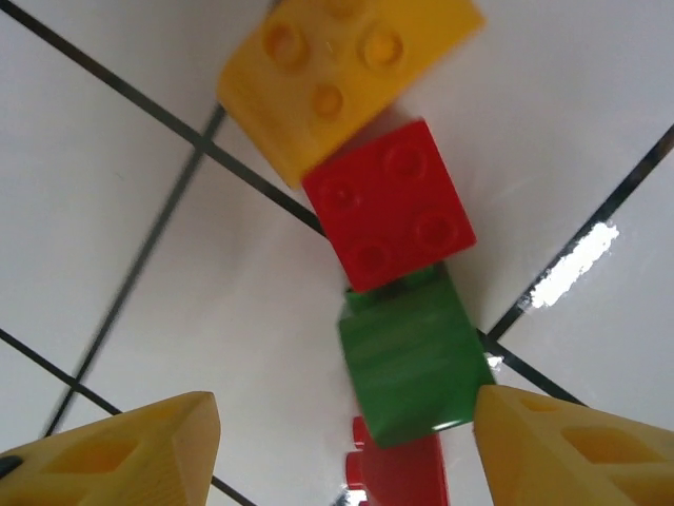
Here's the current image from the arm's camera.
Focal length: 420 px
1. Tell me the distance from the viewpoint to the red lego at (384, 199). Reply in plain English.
The red lego at (384, 199) appears at a camera distance of 9.5 centimetres.
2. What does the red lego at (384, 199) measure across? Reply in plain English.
The width across the red lego at (384, 199) works out to 3.1 centimetres.
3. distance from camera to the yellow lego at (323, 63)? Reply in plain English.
In this image, the depth of the yellow lego at (323, 63) is roughly 9.2 centimetres.
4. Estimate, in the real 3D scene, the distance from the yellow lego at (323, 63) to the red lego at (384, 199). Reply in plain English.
The straight-line distance between the yellow lego at (323, 63) and the red lego at (384, 199) is 3.3 centimetres.
